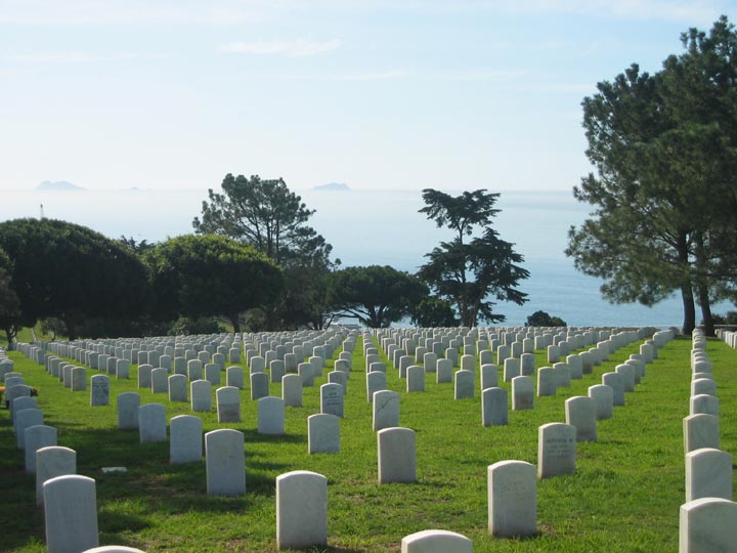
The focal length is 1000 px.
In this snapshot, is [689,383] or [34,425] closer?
[34,425]

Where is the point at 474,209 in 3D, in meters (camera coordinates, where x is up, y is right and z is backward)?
(4.44, 7.01, -66.12)

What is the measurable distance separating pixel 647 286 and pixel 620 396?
85.2ft

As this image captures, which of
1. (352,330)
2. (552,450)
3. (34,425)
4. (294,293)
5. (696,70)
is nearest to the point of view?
(552,450)

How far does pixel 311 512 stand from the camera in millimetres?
8336

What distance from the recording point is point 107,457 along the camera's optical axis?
12859 millimetres

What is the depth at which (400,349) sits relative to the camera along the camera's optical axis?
3038 cm

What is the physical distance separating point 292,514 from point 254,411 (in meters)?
9.49

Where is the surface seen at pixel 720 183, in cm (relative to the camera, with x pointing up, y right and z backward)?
(286, 1086, -3084)

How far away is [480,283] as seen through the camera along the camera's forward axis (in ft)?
213

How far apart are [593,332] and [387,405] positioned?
75.2ft

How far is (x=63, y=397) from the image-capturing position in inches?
828

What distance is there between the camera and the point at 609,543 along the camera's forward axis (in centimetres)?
820

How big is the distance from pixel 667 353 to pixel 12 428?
21.0 m

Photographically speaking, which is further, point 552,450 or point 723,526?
point 552,450

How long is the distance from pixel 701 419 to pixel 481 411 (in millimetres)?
5574

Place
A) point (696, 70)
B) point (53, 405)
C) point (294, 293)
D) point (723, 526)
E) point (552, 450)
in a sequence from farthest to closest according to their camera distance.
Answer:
point (294, 293) → point (696, 70) → point (53, 405) → point (552, 450) → point (723, 526)

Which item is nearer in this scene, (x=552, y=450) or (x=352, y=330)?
(x=552, y=450)

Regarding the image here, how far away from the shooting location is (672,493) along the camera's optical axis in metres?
9.99

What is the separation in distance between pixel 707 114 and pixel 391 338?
13.4 meters

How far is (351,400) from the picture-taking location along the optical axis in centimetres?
1895

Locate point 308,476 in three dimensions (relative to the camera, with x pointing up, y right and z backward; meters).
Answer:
(-1.66, -0.50, -8.29)

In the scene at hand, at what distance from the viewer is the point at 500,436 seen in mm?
13883
